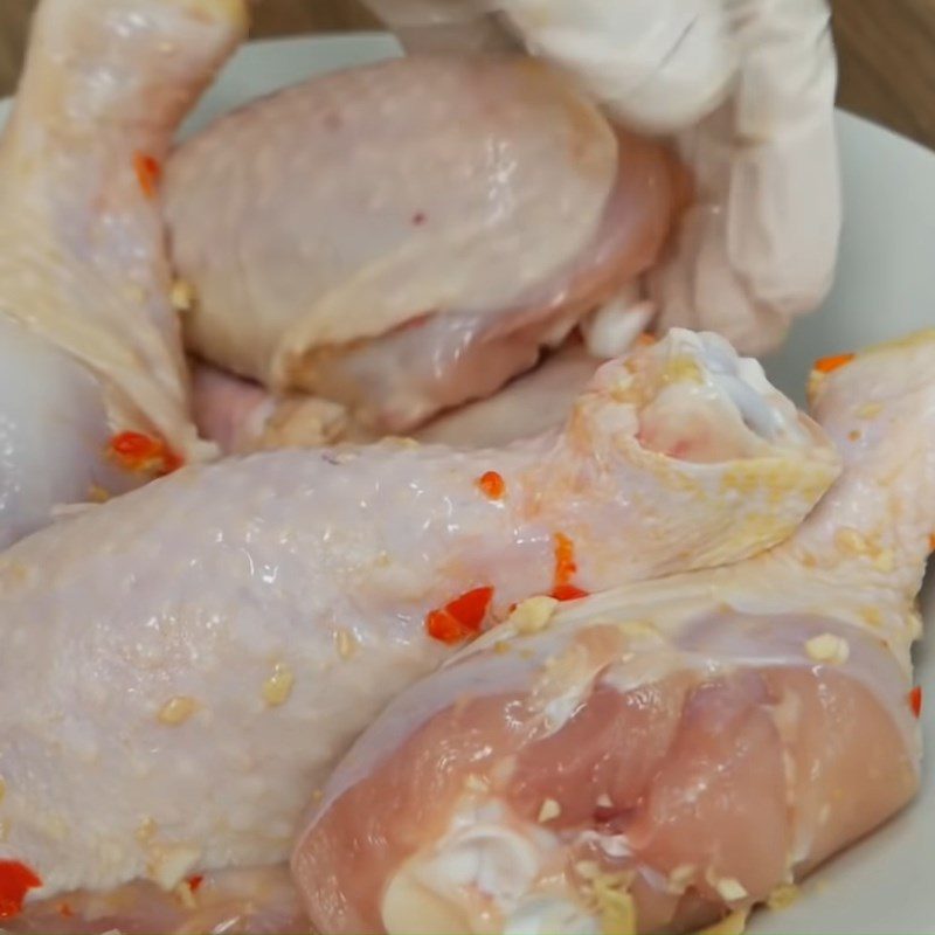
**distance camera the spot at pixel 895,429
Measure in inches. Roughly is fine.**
13in.

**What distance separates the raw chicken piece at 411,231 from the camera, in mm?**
The raw chicken piece at 411,231 sits about 363mm away.

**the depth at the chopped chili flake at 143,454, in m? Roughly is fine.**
Roughly 0.36m from the viewpoint.

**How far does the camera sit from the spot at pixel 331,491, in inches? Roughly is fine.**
Approximately 13in.

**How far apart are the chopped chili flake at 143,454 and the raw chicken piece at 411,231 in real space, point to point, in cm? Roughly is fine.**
Around 6cm, point to point.

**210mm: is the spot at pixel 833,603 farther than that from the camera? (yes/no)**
Yes.

